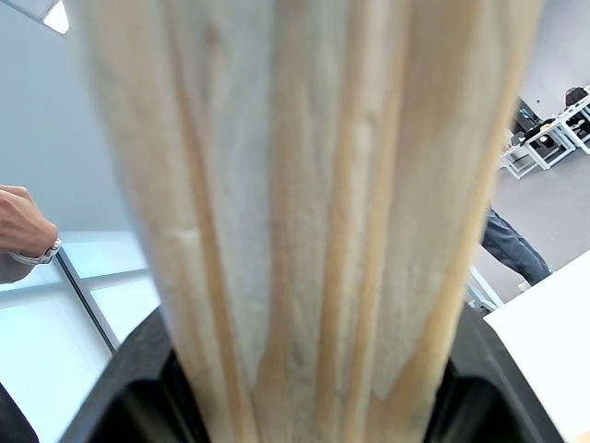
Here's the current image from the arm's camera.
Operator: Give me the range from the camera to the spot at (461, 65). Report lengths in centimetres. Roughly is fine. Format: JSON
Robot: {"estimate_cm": 4}
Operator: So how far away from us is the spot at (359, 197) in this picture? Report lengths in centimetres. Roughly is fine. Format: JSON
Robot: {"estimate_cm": 5}
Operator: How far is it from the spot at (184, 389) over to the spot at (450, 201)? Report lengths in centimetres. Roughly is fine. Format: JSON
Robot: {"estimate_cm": 6}
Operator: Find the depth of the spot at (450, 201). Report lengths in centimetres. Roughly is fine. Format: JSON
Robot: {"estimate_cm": 5}
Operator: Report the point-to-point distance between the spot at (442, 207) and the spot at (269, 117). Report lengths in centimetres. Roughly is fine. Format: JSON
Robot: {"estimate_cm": 3}
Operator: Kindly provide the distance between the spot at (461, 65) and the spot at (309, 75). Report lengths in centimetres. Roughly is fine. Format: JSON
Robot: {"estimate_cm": 2}
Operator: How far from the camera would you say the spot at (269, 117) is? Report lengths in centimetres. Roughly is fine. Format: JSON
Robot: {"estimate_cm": 4}
